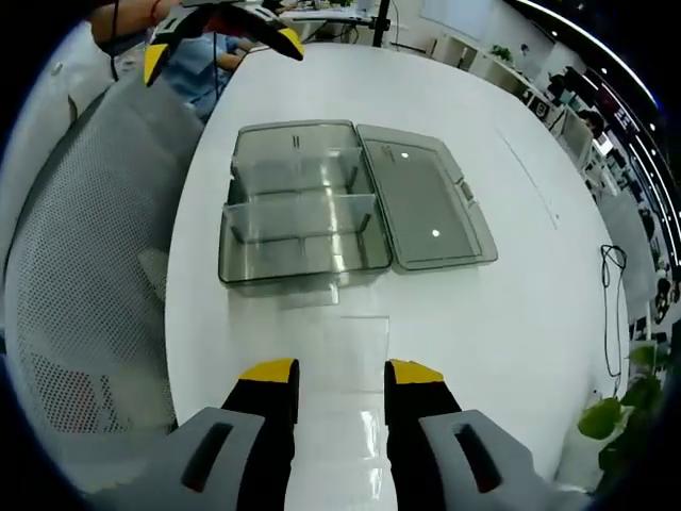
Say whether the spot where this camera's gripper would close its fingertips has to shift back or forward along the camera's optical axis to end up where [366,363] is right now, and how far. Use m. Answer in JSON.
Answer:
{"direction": "forward", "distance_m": 0.036}

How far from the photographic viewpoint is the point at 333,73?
344 mm

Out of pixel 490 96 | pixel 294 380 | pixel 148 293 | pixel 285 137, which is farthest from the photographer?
pixel 490 96

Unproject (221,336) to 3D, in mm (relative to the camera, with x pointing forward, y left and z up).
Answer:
(155, 95, -62)

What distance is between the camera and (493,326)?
0.600 ft

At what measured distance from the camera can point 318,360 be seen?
0.520 feet

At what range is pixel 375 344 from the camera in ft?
0.551

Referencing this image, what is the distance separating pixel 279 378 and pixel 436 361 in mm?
141

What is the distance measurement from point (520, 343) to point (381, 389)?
17.1cm

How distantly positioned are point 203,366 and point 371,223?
0.181 m

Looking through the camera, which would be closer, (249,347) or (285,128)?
(249,347)

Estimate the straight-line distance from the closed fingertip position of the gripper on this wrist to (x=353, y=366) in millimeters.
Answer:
40

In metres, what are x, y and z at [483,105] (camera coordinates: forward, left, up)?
(0.404, -0.382, 0.413)

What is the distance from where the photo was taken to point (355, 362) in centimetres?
16.1

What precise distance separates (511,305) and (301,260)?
0.228 metres

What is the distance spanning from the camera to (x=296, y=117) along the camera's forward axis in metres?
0.264

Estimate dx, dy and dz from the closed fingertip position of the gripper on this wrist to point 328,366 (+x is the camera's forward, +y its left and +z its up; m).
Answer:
(0.032, 0.014, -0.019)

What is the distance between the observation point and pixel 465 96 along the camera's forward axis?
1.328ft

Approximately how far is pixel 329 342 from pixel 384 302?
0.056m

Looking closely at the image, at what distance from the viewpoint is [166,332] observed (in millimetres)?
146

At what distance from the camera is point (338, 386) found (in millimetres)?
152

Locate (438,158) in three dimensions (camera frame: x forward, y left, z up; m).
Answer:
(0.227, -0.115, 0.119)

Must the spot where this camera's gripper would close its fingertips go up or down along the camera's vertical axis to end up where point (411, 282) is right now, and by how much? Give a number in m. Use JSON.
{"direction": "up", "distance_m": 0.042}

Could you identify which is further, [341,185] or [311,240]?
[341,185]

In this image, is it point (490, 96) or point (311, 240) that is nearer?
point (311, 240)

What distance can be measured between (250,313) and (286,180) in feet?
0.442

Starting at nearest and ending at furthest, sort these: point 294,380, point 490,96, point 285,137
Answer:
1. point 294,380
2. point 285,137
3. point 490,96
